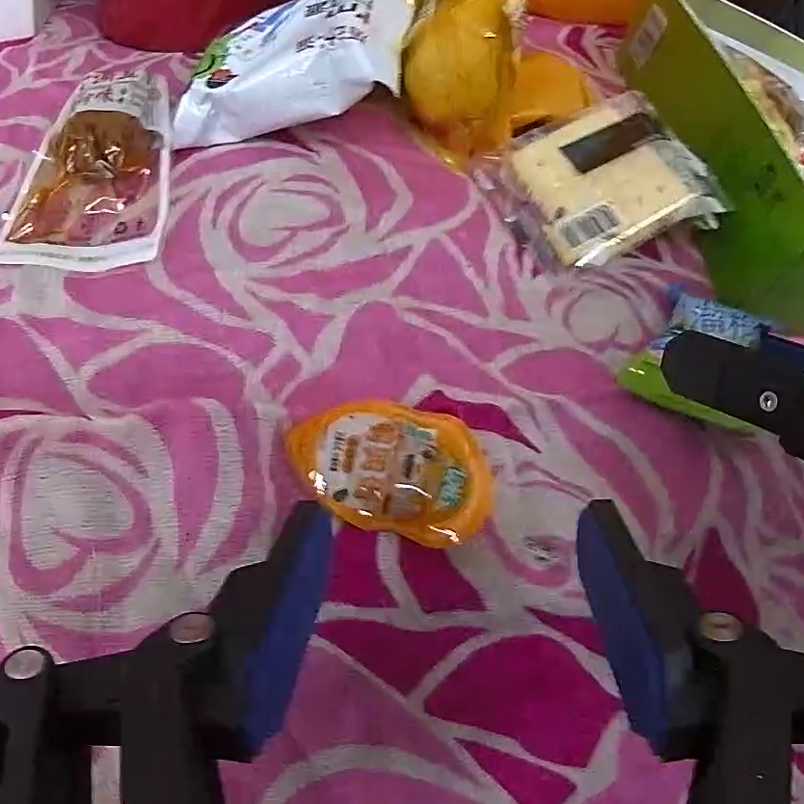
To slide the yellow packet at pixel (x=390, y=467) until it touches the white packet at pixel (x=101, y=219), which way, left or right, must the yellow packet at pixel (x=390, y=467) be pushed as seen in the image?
left
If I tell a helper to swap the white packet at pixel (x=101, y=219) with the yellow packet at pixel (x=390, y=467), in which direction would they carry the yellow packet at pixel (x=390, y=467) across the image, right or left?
left
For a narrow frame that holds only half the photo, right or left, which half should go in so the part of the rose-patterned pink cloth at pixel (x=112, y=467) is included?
left
